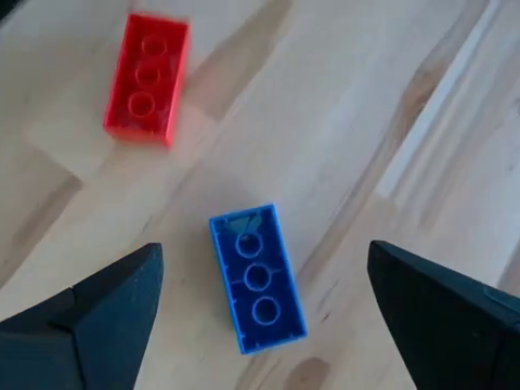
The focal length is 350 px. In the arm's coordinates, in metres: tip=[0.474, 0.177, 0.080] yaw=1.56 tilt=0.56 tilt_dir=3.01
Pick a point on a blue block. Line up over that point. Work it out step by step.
Blue block: pixel (257, 277)
Where the gripper would land: (249, 260)
Gap right in the picture ~ 0.004 m
Gap up in the picture ~ -0.009 m
Picture right, in the arm's axes = (cos(yaw), sin(yaw)) = (cos(1.56), sin(1.56)) = (0.011, 1.000)
Picture up, in the arm's axes = (-sin(yaw), cos(yaw)) = (-1.000, 0.011)
Move = gap right * picture right + gap up * picture up = 0.004 * (0.011, 1.000) + (-0.009) * (-1.000, 0.011) = (0.009, 0.004) m
Target = tip + move = (0.474, 0.177) + (0.009, 0.004) = (0.483, 0.181) m
Length of the move = sqrt(0.009**2 + 0.004**2) = 0.010 m
Lined up already (within 0.02 m)? 0.010 < 0.02, so yes
